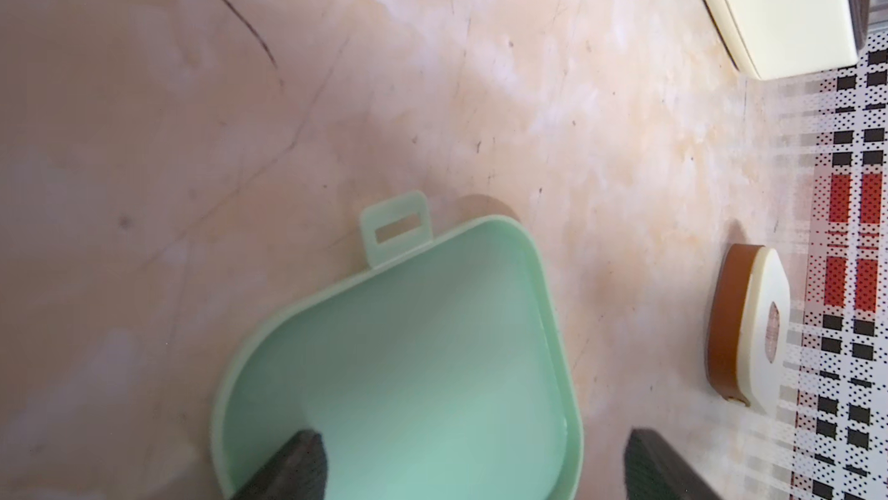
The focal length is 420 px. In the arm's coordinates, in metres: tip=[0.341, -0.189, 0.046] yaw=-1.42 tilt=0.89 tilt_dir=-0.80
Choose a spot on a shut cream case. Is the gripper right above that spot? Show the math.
Shut cream case: at (766, 325)
Going straight down, the gripper lands at: (396, 411)
Gap right in the picture ≈ 0.304 m
Gap up in the picture ≈ -0.026 m, ignoring height (the point only appears above the landing spot because of the viewpoint)
Picture right, in the arm's axes = (cos(yaw), sin(yaw)) = (cos(-1.42), sin(-1.42)) = (0.150, -0.989)
Picture up, in the arm's axes = (-sin(yaw), cos(yaw)) = (0.989, 0.150)
Move = gap right × picture right + gap up × picture up = 0.304 × (0.150, -0.989) + (-0.026) × (0.989, 0.150) = (0.020, -0.305) m
Target = tip + move = (0.341, -0.189) + (0.020, -0.305) = (0.361, -0.494) m
Length of the move = √(0.020² + (-0.305)²) = 0.306 m
Lined up (within 0.02 m)? 0.306 ≥ 0.02, so no
